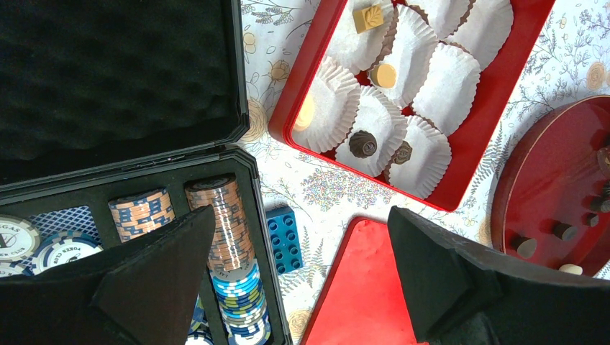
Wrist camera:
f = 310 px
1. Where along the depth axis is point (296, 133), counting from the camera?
29.9 centimeters
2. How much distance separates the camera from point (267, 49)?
28.0 centimeters
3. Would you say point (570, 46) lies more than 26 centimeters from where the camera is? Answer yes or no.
Yes
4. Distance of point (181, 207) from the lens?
23.4 centimeters
